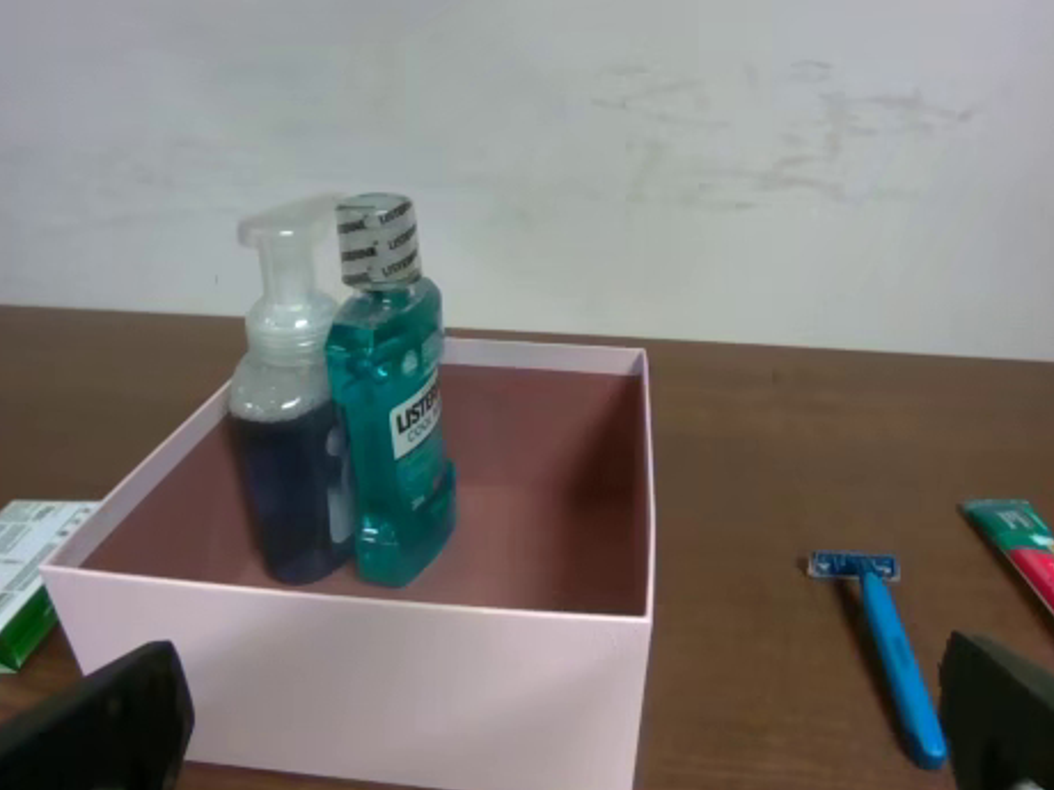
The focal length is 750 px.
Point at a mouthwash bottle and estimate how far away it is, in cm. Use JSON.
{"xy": [386, 335], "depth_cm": 30.0}
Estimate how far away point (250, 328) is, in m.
0.316
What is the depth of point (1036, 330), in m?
0.594
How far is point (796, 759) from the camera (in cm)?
27.9
